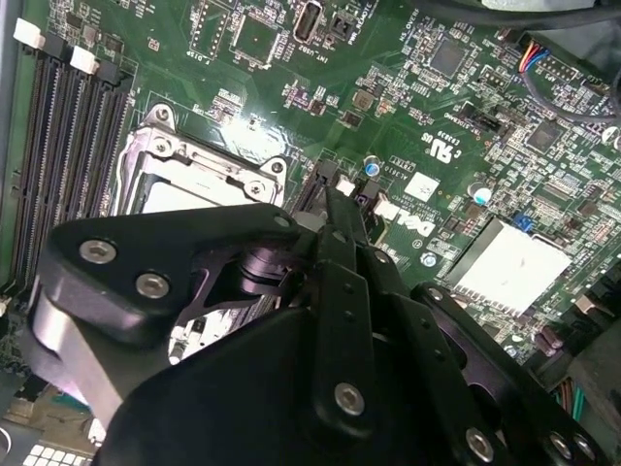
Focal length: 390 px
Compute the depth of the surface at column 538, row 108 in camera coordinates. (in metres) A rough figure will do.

0.17m

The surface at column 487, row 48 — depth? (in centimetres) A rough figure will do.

16cm

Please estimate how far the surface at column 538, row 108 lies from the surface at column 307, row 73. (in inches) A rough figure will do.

4in

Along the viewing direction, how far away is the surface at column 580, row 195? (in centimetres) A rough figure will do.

19cm

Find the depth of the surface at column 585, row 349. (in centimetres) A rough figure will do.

20cm

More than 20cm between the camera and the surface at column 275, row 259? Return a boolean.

false

